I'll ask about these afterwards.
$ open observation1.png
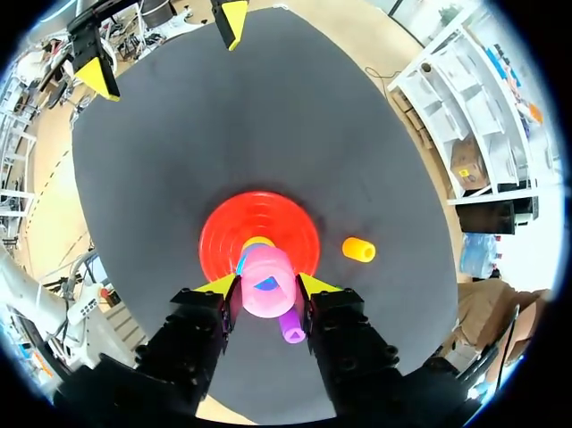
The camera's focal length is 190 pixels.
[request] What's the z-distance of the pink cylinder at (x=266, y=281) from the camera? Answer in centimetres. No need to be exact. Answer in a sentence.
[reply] It's roughly 10 cm from the lens.
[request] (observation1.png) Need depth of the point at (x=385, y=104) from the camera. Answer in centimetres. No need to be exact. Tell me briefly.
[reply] 31 cm or so.
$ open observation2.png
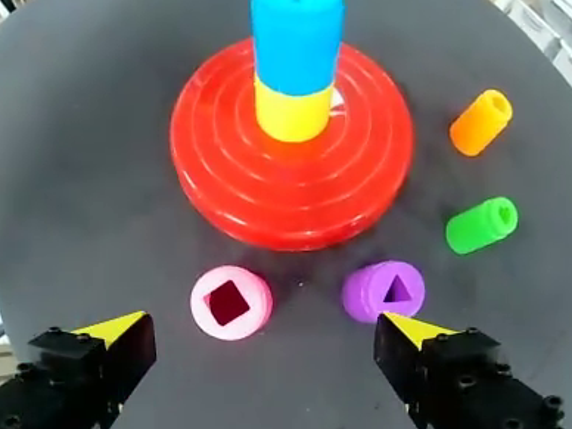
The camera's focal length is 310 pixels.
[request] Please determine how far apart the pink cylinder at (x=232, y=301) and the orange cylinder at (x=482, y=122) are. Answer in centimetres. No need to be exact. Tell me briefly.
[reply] 20 cm
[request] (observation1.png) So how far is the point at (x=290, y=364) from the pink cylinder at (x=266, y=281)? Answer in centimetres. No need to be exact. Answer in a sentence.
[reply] I get 31 cm.
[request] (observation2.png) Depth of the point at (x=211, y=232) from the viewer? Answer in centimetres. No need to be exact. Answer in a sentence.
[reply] It's roughly 20 cm from the lens.
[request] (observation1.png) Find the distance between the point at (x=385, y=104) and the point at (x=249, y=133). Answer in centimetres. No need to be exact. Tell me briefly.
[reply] Looks like 29 cm.
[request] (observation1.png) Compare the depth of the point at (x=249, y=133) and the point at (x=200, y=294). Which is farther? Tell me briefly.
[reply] Farther: the point at (x=249, y=133)
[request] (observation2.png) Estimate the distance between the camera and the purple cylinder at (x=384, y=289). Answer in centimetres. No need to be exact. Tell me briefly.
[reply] About 14 cm from the camera.
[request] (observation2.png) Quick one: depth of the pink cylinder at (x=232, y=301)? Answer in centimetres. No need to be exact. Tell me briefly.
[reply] Roughly 14 cm from the viewpoint.
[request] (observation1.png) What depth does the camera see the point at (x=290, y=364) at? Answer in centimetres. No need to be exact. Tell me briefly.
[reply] 27 cm or so.
